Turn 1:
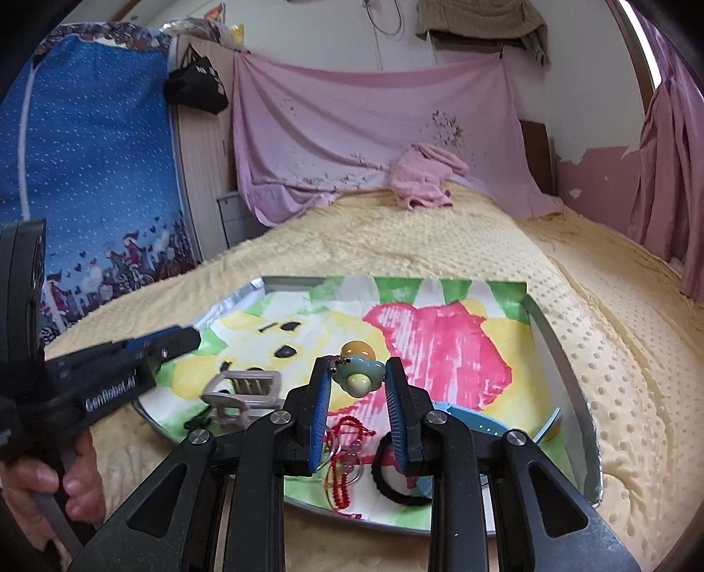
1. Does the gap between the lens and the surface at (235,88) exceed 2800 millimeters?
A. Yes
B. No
B
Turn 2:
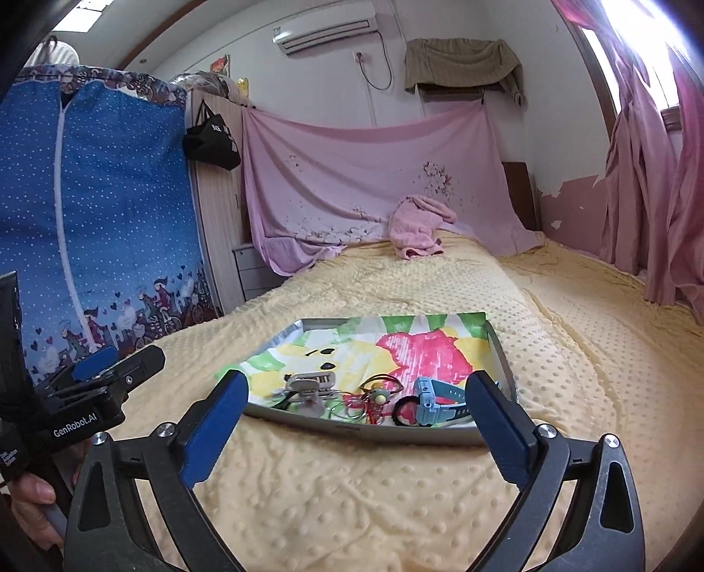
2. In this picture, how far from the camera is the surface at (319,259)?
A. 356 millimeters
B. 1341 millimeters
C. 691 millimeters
B
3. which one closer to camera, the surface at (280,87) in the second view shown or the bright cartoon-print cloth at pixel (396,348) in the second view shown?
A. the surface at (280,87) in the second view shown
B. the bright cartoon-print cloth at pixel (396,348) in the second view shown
B
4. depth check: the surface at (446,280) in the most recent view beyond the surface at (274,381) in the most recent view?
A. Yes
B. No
A
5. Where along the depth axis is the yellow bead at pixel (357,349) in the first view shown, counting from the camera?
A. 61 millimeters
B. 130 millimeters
B
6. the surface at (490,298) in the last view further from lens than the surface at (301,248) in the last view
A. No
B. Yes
A
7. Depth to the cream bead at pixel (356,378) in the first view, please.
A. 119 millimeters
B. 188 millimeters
A
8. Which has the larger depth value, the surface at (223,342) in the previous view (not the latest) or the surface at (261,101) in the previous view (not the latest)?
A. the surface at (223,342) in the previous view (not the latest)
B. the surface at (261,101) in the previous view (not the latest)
B
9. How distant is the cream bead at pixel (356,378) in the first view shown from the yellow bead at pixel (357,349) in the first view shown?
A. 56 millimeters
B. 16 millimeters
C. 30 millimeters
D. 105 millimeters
B
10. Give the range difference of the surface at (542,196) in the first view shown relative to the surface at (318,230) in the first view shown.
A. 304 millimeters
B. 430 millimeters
A
